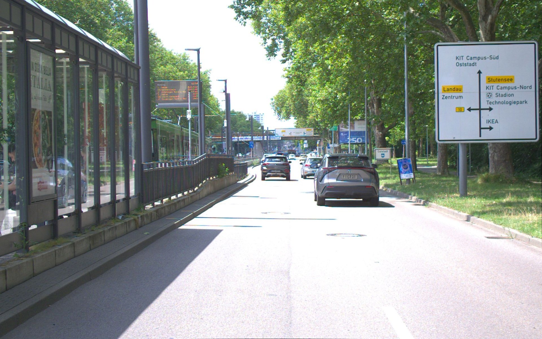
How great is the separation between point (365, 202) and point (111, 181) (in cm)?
1614

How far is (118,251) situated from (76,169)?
4.39 feet

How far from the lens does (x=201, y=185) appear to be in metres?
29.1

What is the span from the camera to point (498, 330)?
858 centimetres

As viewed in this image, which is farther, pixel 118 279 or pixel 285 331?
pixel 118 279

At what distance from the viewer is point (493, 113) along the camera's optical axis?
31004 mm

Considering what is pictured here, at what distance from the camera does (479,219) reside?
22567 millimetres

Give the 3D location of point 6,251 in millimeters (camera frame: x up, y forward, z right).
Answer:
(-882, 10046, -2731)

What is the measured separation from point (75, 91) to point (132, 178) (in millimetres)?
4569

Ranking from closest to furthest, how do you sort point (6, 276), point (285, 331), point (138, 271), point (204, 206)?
point (285, 331) < point (6, 276) < point (138, 271) < point (204, 206)

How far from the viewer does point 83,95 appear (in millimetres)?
13578

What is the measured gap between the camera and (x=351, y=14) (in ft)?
142

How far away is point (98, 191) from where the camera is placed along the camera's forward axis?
15.4 m

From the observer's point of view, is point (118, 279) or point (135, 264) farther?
point (135, 264)

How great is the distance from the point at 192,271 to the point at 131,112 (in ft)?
19.7

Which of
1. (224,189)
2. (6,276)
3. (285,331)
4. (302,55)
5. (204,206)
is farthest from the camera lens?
(302,55)

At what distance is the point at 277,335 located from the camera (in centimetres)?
819

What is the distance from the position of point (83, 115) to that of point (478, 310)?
6556mm

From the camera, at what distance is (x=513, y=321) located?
9.01 meters

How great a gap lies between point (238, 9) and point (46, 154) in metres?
28.5

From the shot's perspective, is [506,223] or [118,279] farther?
[506,223]

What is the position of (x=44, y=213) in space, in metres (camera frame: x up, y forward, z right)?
(-0.56, 11.55, -2.69)

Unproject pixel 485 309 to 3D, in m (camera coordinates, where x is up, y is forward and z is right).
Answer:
(-1.43, 9.75, 2.18)
